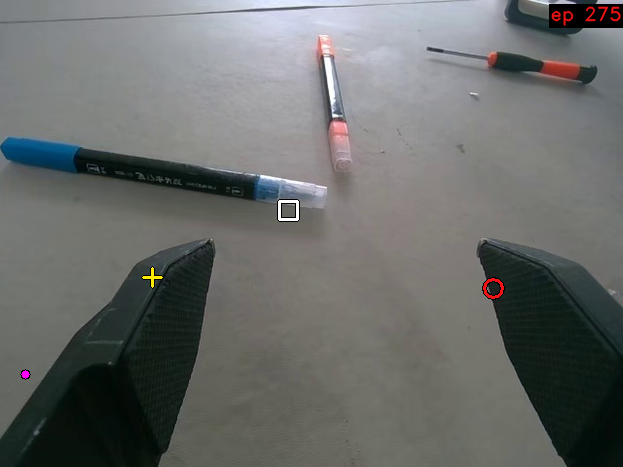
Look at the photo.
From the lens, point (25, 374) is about 11.0 cm away.
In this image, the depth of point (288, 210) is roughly 17.0 cm.
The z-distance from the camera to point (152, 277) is 7.2 cm.
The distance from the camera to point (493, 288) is 9.3 cm.
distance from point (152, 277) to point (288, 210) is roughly 10.1 cm
